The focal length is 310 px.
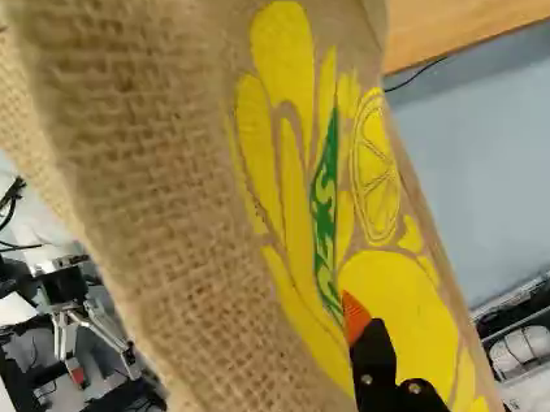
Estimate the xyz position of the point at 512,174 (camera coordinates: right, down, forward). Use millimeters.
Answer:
(842, -120, 1003)

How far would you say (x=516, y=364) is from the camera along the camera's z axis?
65.7 cm

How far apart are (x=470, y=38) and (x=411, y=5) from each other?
10.8cm

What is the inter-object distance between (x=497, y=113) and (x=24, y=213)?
1324 millimetres

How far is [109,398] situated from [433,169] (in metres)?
1.78

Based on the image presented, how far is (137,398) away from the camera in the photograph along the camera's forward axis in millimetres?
1630

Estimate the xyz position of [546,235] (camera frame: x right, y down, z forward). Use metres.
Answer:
(0.966, 0.095, 0.953)

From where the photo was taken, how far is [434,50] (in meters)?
0.50

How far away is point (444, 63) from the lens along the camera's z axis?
109.9cm

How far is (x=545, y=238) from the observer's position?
0.95 meters

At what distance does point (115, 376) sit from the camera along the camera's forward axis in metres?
2.08

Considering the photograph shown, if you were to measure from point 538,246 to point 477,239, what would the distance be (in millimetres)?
209

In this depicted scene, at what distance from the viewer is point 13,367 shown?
1115 mm

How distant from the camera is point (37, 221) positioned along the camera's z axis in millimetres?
667

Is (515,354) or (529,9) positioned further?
(515,354)

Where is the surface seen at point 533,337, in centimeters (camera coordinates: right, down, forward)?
(65.7, 32.9, 65.0)

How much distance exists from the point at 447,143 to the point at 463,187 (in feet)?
0.57

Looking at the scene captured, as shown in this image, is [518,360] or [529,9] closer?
[529,9]

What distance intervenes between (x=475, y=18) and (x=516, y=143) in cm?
75.0

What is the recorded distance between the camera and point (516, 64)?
989 millimetres
